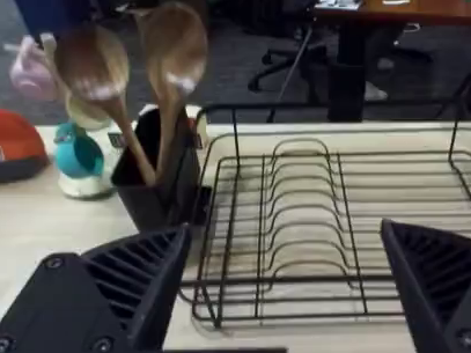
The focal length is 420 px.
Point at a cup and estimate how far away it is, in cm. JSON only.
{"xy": [79, 154], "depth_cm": 54.5}
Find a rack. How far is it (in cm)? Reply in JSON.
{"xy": [304, 183], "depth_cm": 60.3}
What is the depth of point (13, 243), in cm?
53.4
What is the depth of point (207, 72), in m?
3.130
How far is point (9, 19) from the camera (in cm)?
429.6
